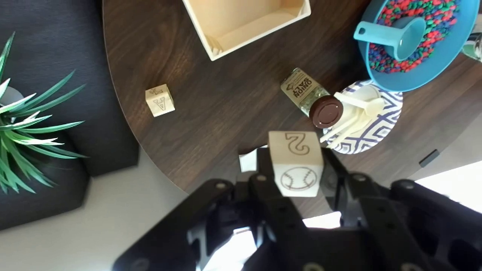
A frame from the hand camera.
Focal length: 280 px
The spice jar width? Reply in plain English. Looks like 0.042 m.
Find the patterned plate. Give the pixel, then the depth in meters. (380,124), 0.496 m
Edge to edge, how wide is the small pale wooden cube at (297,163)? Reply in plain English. Best guess: 0.029 m.
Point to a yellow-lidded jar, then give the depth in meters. I don't see any yellow-lidded jar in this image.
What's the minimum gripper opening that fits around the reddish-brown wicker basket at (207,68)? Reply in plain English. I can't tell, because I don't see any reddish-brown wicker basket.
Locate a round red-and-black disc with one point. I don't see a round red-and-black disc.
